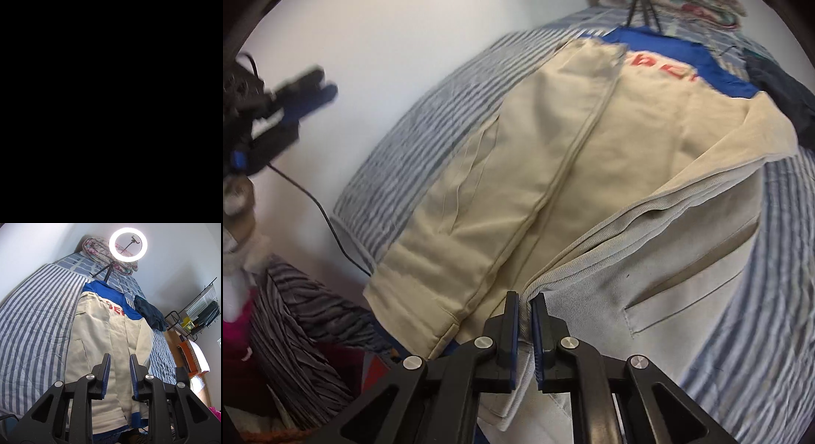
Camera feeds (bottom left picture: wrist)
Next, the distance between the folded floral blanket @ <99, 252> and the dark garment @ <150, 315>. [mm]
About 913 mm, straight-line.
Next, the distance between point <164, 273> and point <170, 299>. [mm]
About 659 mm, straight-line.
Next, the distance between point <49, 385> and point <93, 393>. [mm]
About 211 mm, straight-line.
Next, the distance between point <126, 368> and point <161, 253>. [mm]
About 1838 mm, straight-line.
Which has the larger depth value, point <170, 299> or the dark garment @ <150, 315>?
Point <170, 299> is the more distant one.
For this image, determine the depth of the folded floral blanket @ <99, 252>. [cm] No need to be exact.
The camera is 91 cm from the folded floral blanket @ <99, 252>.
